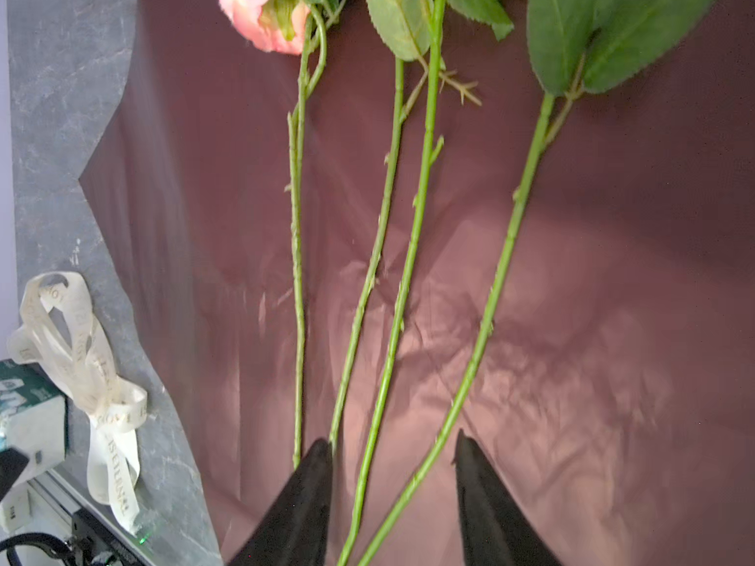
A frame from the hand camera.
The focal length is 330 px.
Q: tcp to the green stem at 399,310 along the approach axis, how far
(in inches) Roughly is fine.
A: The green stem at 399,310: 4 in.
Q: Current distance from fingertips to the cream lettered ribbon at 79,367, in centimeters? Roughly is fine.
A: It measures 44 cm.
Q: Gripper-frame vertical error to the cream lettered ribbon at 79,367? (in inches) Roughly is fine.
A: Move the gripper 7 in down.
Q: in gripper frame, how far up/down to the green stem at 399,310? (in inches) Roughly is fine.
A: Move the gripper 1 in down.
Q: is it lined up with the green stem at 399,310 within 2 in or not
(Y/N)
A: Y
